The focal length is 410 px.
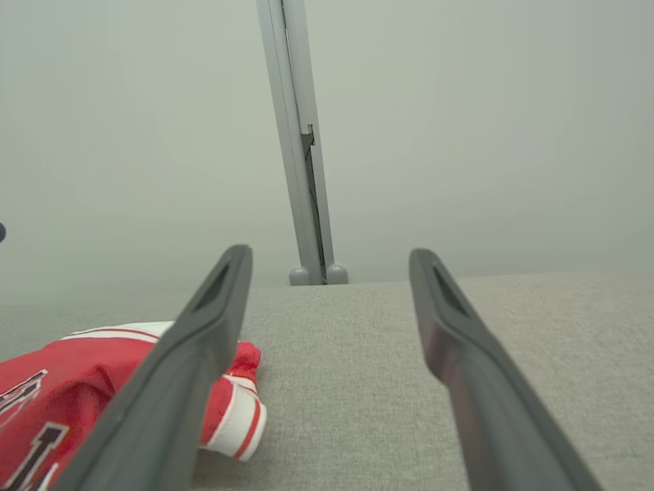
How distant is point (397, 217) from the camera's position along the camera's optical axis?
68.2cm

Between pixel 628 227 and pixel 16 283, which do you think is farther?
pixel 16 283

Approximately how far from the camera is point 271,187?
2.245 feet

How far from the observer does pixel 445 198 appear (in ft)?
2.156

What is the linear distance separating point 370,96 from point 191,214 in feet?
1.216

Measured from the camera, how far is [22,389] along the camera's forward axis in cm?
23.0

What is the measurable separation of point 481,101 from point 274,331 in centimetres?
46.0

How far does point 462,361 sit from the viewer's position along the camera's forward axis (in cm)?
7.6

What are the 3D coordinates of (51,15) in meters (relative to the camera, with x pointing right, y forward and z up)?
(-0.429, 0.608, 0.357)

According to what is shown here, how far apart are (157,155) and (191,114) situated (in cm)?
9.9

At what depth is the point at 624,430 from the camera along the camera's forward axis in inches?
9.05

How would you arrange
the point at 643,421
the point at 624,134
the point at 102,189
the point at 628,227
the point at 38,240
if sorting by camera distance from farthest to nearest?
the point at 38,240, the point at 102,189, the point at 628,227, the point at 624,134, the point at 643,421

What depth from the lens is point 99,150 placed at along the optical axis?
692 millimetres

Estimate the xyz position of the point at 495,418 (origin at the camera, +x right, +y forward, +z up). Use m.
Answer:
(0.027, 0.065, -0.028)

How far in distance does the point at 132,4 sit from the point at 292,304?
0.522 metres

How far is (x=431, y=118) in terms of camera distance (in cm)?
60.7

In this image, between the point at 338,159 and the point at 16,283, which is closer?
the point at 338,159

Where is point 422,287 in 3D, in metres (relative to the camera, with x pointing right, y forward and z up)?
(0.022, 0.094, -0.010)

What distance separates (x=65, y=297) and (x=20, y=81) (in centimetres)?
42.3

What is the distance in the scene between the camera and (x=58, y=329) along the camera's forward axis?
1.379 feet

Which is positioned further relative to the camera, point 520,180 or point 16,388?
point 520,180

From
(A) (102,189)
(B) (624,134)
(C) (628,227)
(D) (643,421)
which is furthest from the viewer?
(A) (102,189)

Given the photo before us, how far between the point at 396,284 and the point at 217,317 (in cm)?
38.1
